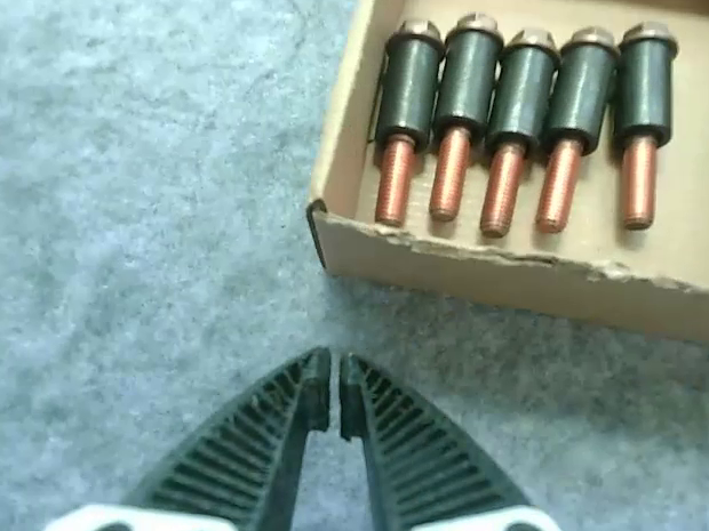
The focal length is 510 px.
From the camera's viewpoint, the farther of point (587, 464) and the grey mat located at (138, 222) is the grey mat located at (138, 222).
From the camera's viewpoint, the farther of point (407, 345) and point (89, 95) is point (89, 95).
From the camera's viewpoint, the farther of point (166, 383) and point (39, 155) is point (39, 155).
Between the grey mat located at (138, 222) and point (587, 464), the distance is 6.2 inches.
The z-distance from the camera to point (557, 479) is 5.7 inches.
